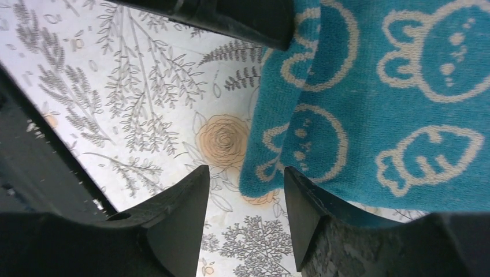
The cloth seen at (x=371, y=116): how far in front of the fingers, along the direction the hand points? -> Around 1.9 centimetres forward.
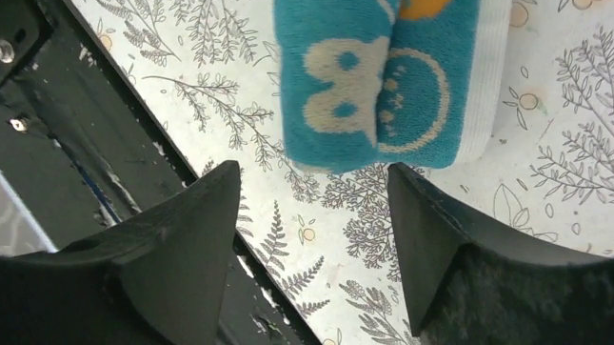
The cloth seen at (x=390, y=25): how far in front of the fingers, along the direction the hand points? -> Around 6.4 centimetres forward.
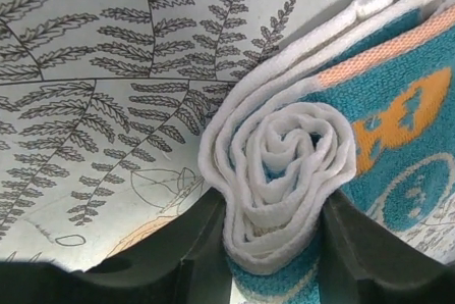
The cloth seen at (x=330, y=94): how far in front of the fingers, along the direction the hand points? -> Around 1.6 centimetres forward.
